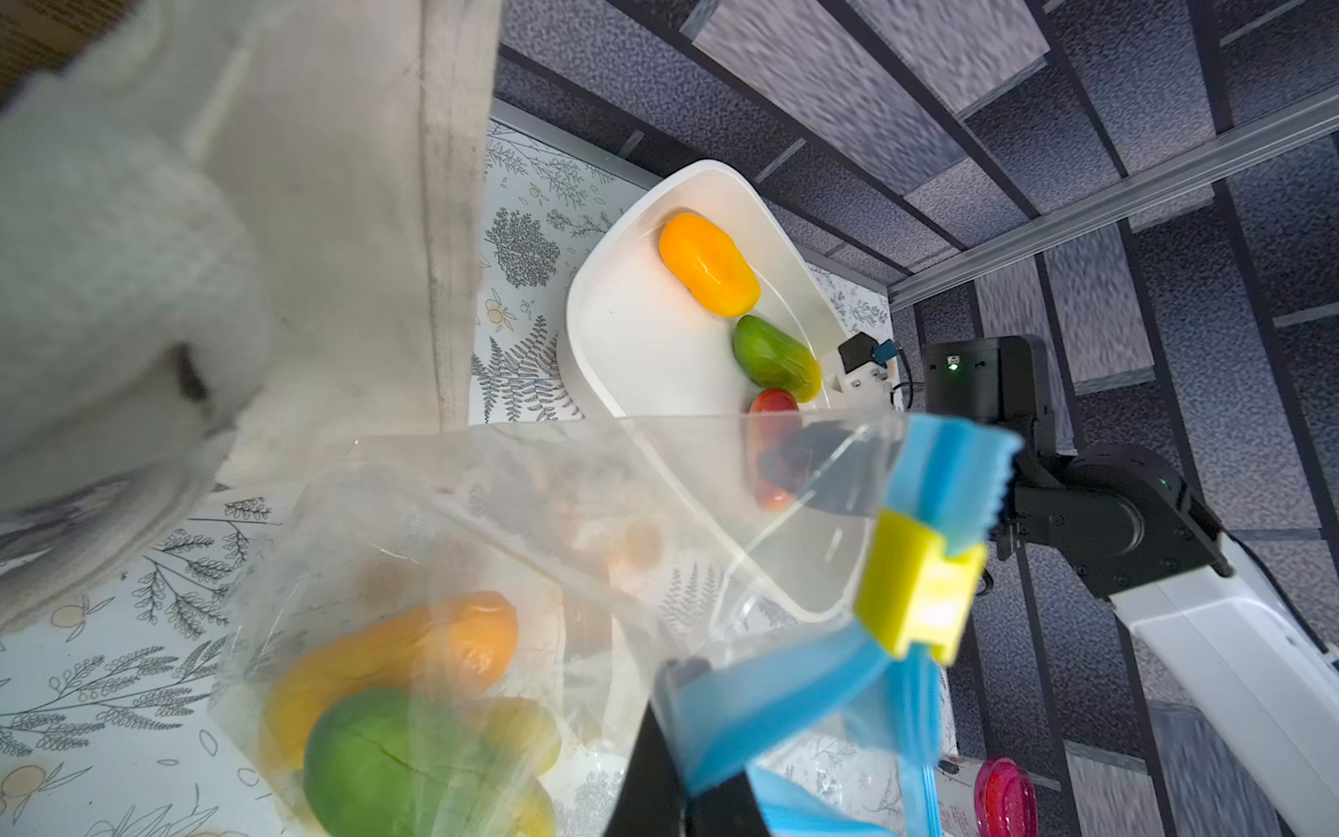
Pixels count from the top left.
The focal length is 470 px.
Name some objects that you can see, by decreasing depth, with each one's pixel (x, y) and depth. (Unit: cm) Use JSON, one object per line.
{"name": "red tomato", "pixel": [770, 400], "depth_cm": 49.3}
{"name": "green mango", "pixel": [770, 358], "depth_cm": 47.9}
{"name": "pink glass object", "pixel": [1005, 797], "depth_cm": 47.1}
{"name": "orange vegetable", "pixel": [709, 263], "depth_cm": 44.1}
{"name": "white plastic basin", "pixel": [634, 340], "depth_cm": 43.0}

